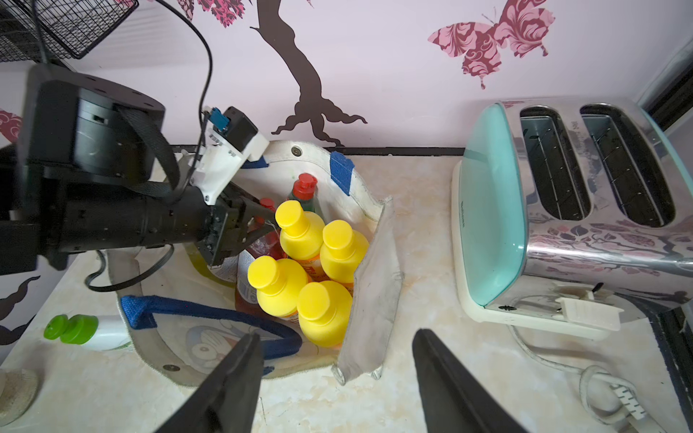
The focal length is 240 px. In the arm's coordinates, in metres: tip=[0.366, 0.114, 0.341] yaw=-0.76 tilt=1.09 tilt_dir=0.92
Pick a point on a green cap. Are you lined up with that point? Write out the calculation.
Green cap: at (75, 329)
Where the gripper would land if lowered straight down: (382, 380)
Offset right in the picture ≈ -0.348 m
Offset up in the picture ≈ 0.040 m
Picture right, in the arm's axes = (cos(yaw), sin(yaw)) = (cos(-0.76), sin(-0.76)) = (0.725, -0.689)
Picture up, in the arm's axes = (-sin(yaw), cos(yaw)) = (0.689, 0.725)
Move = offset right × picture right + offset up × picture up = -0.348 × (0.725, -0.689) + 0.040 × (0.689, 0.725) = (-0.225, 0.269) m
New position = tip + move = (0.366, 0.114) + (-0.225, 0.269) = (0.141, 0.383) m
Distance to move = √((-0.225)² + 0.269²) = 0.351 m
Lined up (within 0.02 m)? 0.351 ≥ 0.02, so no
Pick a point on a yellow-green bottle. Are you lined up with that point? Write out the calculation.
Yellow-green bottle: at (326, 300)
Where the gripper would land if lowered straight down: (382, 380)
Offset right in the picture ≈ -0.028 m
Offset up in the picture ≈ 0.042 m
Picture right, in the arm's axes = (cos(yaw), sin(yaw)) = (cos(-0.76), sin(-0.76)) = (0.725, -0.689)
Picture up, in the arm's axes = (-sin(yaw), cos(yaw)) = (0.689, 0.725)
Move = offset right × picture right + offset up × picture up = -0.028 × (0.725, -0.689) + 0.042 × (0.689, 0.725) = (0.009, 0.050) m
New position = tip + move = (0.366, 0.114) + (0.009, 0.050) = (0.375, 0.164) m
Distance to move = √(0.009² + 0.050²) = 0.051 m
Lined up (within 0.02 m)? 0.051 ≥ 0.02, so no
